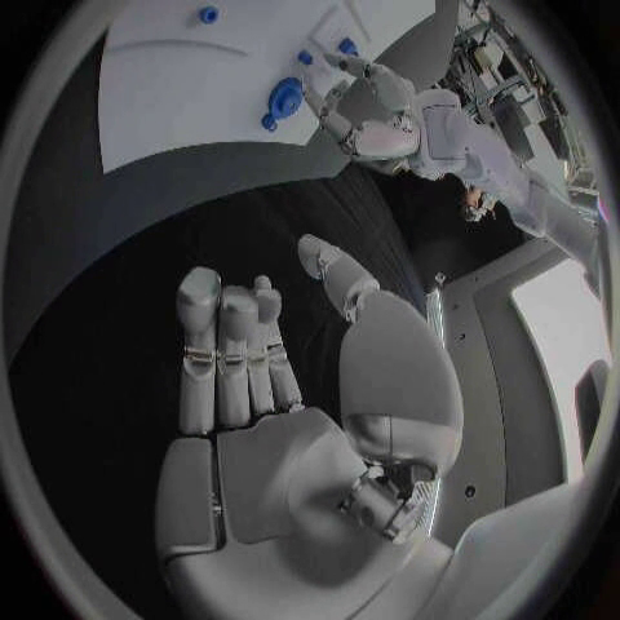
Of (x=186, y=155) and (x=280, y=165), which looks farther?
(x=280, y=165)

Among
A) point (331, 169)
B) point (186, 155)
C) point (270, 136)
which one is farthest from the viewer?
point (331, 169)

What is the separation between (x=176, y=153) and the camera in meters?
0.153

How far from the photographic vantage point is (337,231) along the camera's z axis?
133.4cm

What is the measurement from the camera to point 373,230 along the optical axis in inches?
74.73

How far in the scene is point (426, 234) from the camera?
2.837 metres

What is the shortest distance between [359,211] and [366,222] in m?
0.135

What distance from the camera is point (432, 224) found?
2684 mm

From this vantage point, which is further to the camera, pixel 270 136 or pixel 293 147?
pixel 293 147

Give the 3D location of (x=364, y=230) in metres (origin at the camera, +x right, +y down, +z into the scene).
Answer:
(0.638, -0.675, 1.718)

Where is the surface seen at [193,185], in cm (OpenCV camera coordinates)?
(-18.7, -16.5, 22.3)

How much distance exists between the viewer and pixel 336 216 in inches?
53.73

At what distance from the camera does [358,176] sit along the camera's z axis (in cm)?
191.5

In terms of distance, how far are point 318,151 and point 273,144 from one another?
207 mm

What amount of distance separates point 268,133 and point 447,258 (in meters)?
4.023

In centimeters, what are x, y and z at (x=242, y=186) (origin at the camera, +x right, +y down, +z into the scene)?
(-14.1, -21.8, 33.2)

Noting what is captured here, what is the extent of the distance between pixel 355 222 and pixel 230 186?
5.007ft

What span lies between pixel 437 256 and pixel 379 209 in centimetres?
183.2

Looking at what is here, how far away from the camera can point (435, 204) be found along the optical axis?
246.4cm

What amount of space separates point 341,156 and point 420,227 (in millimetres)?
3225

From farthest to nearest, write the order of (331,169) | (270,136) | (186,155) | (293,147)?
(331,169)
(293,147)
(270,136)
(186,155)

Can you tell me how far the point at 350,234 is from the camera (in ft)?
4.858

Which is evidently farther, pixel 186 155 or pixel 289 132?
pixel 289 132
